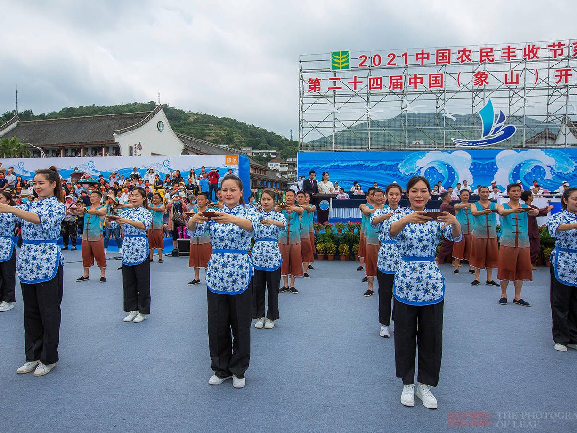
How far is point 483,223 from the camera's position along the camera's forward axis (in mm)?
6804

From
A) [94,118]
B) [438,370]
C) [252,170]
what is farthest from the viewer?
[252,170]

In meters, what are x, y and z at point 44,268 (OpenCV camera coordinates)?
(-2.09, 0.45, 3.18)

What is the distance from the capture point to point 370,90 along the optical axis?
19.4 m

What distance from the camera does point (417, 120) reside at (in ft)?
64.5

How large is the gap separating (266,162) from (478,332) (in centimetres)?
4401

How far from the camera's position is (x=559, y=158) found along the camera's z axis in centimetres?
1715

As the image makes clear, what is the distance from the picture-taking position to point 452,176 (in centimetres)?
1767

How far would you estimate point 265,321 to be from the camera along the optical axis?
4593mm

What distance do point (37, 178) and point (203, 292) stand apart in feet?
11.0

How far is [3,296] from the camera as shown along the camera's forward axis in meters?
5.09

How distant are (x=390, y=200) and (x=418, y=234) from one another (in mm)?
1176

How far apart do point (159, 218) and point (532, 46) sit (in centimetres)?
1921

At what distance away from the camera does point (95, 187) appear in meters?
13.3

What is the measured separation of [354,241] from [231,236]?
6.52 meters

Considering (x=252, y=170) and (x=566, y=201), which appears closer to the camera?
(x=566, y=201)

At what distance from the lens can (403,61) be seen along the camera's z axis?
1907 cm

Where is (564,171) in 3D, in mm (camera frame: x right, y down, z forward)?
(12394, -2008, 17105)

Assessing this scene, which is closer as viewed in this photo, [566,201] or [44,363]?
[44,363]

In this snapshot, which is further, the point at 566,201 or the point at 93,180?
the point at 93,180

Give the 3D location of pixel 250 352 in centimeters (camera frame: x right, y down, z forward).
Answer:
(-38, 136, 375)

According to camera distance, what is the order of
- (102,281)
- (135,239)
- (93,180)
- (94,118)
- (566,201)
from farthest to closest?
1. (94,118)
2. (93,180)
3. (102,281)
4. (135,239)
5. (566,201)

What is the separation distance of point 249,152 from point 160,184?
36.8 m
